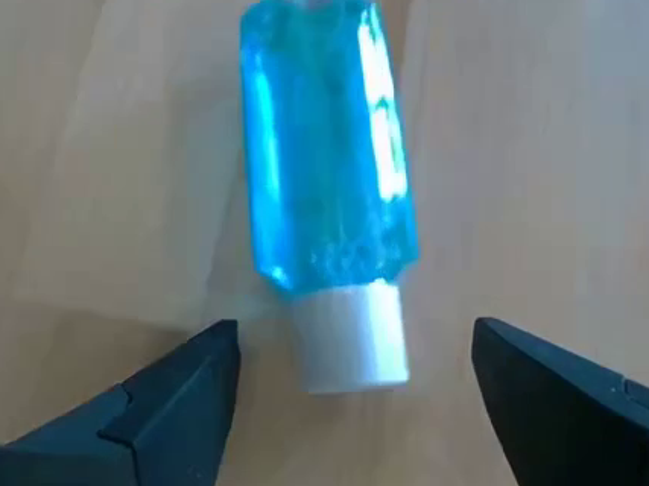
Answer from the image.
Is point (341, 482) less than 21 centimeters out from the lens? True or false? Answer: true
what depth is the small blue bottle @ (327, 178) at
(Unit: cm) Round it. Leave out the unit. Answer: 10
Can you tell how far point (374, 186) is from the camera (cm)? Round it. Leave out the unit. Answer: 10
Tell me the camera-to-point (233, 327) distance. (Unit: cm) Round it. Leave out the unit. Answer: 10
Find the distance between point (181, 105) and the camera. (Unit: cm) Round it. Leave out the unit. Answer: 13
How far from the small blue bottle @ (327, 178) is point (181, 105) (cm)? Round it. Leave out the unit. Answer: 5
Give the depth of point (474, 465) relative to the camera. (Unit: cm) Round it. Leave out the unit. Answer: 11
